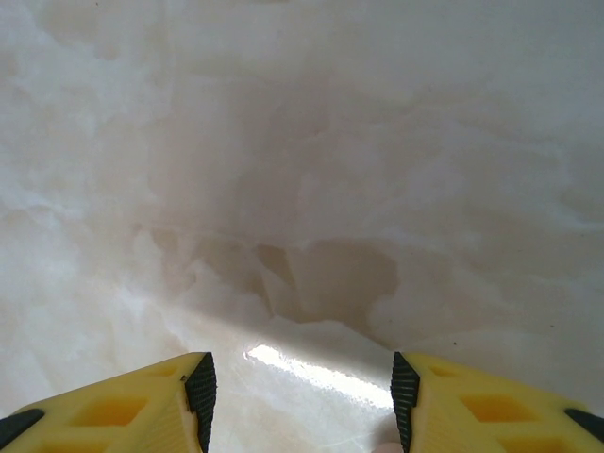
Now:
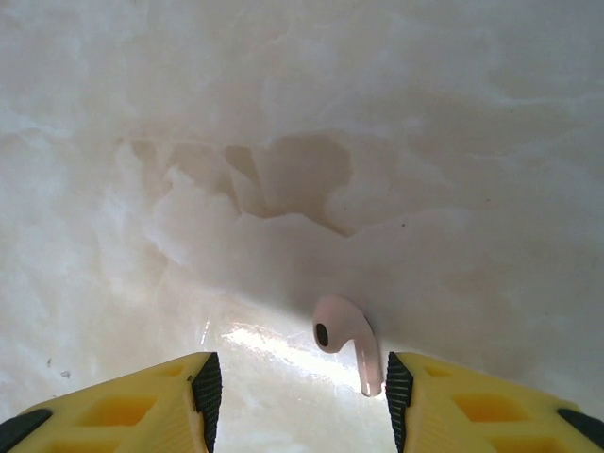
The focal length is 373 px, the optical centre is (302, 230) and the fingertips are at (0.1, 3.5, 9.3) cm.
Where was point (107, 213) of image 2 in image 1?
[123, 302]
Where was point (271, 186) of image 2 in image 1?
[307, 290]
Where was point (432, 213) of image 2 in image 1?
[488, 334]
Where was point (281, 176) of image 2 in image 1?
[319, 281]
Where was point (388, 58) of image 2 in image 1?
[442, 168]
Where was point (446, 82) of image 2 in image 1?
[509, 198]
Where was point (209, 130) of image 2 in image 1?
[239, 226]
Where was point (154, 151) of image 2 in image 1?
[176, 241]
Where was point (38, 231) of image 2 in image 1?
[46, 312]
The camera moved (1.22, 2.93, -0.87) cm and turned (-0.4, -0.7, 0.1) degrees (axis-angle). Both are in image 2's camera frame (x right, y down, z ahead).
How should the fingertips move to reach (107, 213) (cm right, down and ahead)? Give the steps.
In image 1: (123, 302)
Lens distortion: small
With the camera's turn undone = (123, 302) rotated by (0.4, 0.7, -0.1) degrees = (129, 299)
Shift in y = 299 - 213 = 86 px
Pixels from centre = 299 - 230 = 69 px
Depth = (focal length * move down - pixels from centre * move ahead) / shift = (373 * 2.93 - 69 * (-0.87)) / 86 = (1092.89 - (-60.03)) / 86 = 1152.92 / 86 = 13.4 cm
Right of the camera = (x - centre x) * depth / focal length = (107 - 302) * 13.4 / 373 = -7.0 cm
Down from the camera = (y - centre y) * depth / focal length = (213 - 230) * 13.4 / 373 = -0.6 cm
From the fingertips = (right, down, depth) - fingertips = (-7.0, -0.6, 13.4) - (0.1, 3.5, 9.3) = (-7.1, -4.1, 4.1) cm
If I closed now, would that point be between the fingertips? no
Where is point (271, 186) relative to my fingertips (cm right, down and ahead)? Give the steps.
In image 1: (307, 290)
Lens distortion: small
With the camera's turn undone = (307, 290) rotated by (0.4, 0.7, -0.1) degrees = (312, 287)
Shift in y = 287 - 186 = 101 px
Pixels from centre = 287 - 230 = 57 px
Depth = (focal length * move down - pixels from centre * move ahead) / shift = (373 * 2.93 - 57 * (-0.87)) / 101 = (1092.89 - (-49.59)) / 101 = 1142.48 / 101 = 11.3 cm
Right of the camera = (x - centre x) * depth / focal length = (271 - 302) * 11.3 / 373 = -0.9 cm
Down from the camera = (y - centre y) * depth / focal length = (186 - 230) * 11.3 / 373 = -1.3 cm
From the fingertips = (right, down, depth) - fingertips = (-0.9, -1.3, 11.3) - (0.1, 3.5, 9.3) = (-1.0, -4.8, 2.0) cm
If I closed now, would that point be between the fingertips? no
